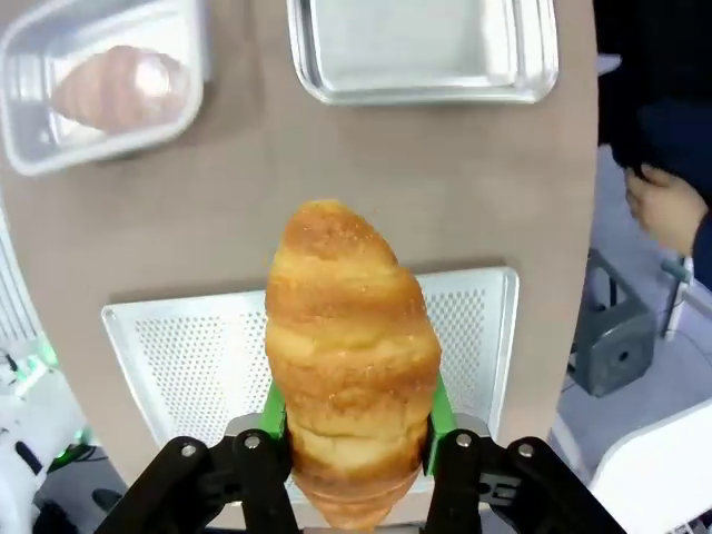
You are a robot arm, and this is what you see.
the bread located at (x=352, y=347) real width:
4.8 centimeters
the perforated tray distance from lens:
38.1 centimeters
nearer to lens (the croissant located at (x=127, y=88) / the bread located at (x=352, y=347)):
The bread
